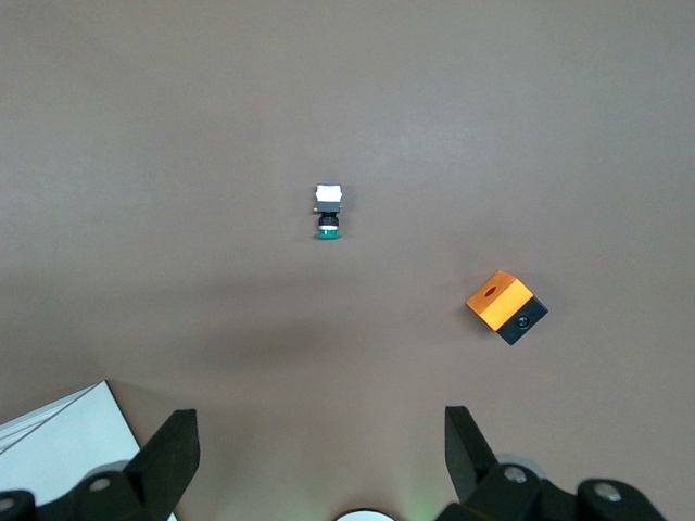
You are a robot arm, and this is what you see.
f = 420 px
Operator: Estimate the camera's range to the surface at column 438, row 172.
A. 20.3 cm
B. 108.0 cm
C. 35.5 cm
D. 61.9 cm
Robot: D
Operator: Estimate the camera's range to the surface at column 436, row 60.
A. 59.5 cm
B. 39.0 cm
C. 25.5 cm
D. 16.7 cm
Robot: A
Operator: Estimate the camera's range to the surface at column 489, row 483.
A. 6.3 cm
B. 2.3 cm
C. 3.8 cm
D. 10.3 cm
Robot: D
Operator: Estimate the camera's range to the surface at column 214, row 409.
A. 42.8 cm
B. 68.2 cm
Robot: B
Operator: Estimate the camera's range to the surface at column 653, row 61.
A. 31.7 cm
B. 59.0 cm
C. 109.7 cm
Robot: B
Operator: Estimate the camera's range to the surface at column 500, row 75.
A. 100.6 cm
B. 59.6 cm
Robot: B
